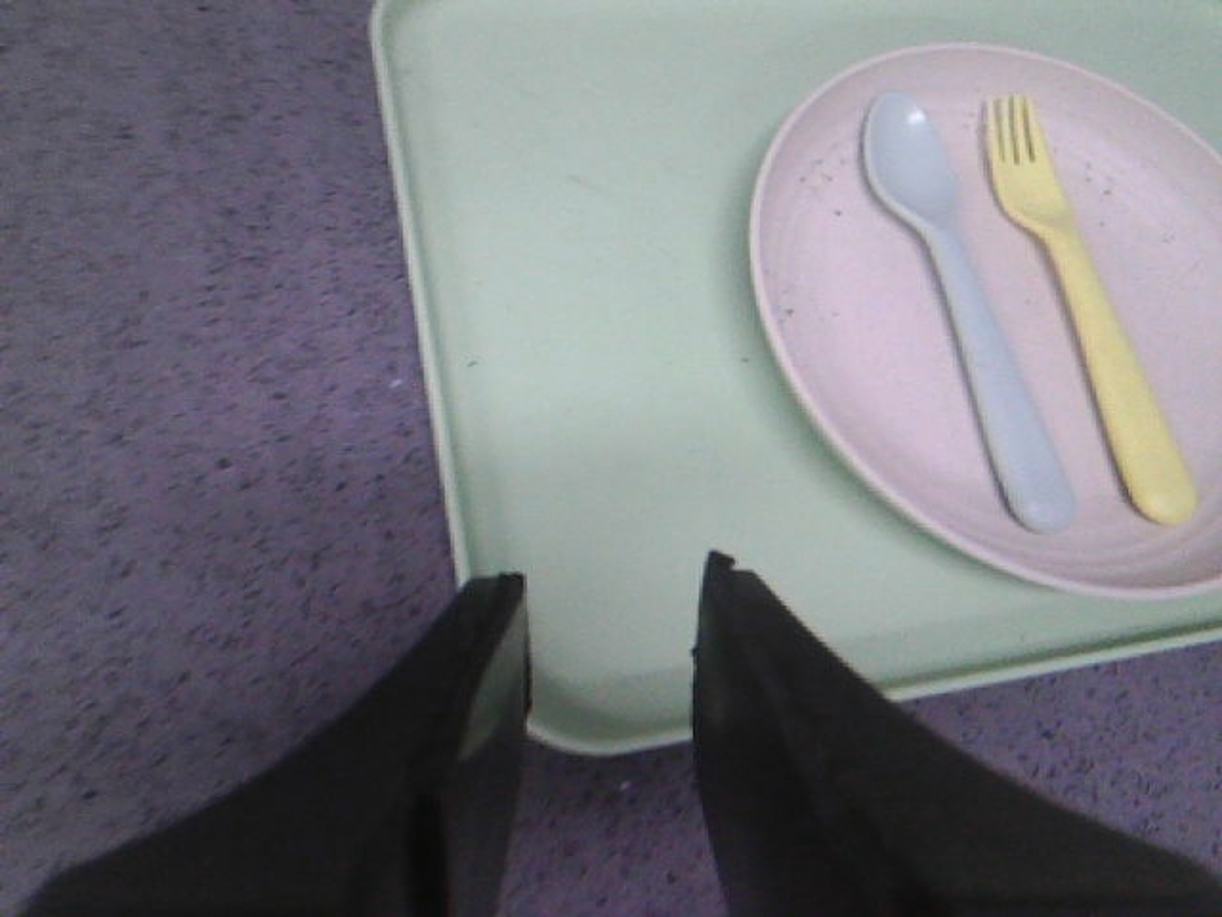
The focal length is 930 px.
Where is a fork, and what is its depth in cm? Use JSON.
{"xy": [1087, 308], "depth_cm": 32.1}
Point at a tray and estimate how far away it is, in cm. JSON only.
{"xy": [573, 287], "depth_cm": 29.7}
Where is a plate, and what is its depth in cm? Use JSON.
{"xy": [842, 323], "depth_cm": 30.6}
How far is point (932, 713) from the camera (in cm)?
26.4
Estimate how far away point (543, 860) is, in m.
0.23
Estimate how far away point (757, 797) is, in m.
0.09
